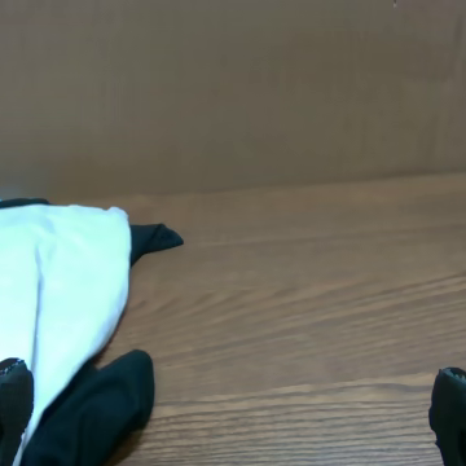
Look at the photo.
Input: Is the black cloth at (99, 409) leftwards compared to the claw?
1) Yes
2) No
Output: 1) Yes
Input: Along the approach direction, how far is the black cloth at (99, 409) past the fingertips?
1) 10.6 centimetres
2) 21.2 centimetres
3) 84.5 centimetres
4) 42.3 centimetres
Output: 1) 10.6 centimetres
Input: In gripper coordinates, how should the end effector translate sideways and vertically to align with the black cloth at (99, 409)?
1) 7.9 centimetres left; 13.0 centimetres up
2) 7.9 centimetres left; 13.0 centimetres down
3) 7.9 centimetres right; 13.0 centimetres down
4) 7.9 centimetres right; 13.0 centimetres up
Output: 2) 7.9 centimetres left; 13.0 centimetres down
